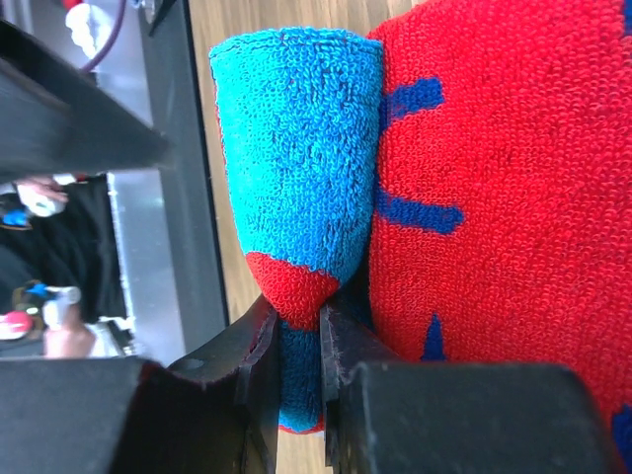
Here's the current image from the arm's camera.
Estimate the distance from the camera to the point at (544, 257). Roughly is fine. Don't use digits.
nine centimetres
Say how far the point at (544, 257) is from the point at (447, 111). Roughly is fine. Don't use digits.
four centimetres
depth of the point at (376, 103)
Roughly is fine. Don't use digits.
ten centimetres
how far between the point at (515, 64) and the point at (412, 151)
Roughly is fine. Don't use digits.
three centimetres
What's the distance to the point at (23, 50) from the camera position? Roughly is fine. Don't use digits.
sixteen centimetres
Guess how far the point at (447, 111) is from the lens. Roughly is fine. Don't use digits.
nine centimetres
